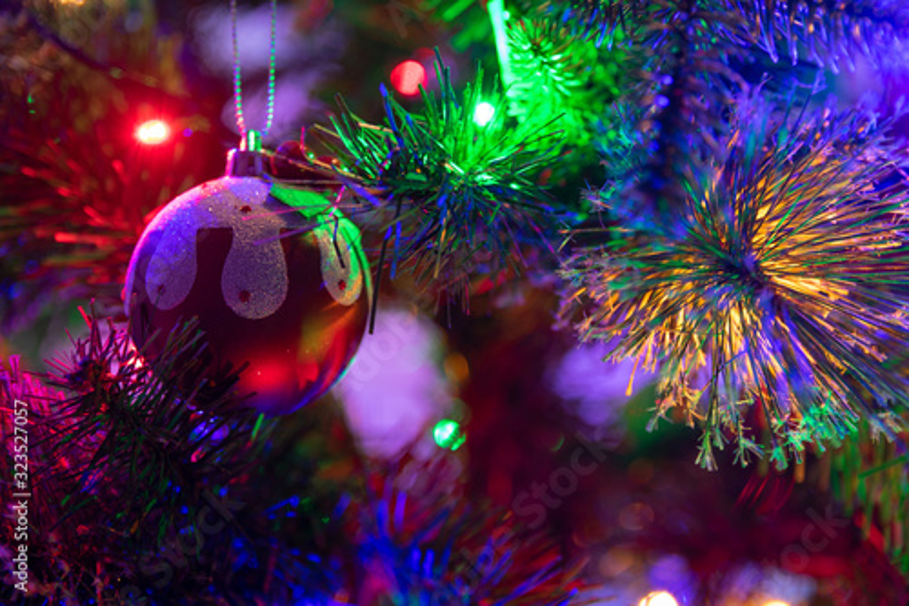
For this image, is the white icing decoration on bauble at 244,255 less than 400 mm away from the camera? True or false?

True

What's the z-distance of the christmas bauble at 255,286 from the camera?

208 mm

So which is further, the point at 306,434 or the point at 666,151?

The point at 306,434

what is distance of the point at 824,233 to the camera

178 mm

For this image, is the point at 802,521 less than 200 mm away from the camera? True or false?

False

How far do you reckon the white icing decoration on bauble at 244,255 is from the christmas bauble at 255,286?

8 mm

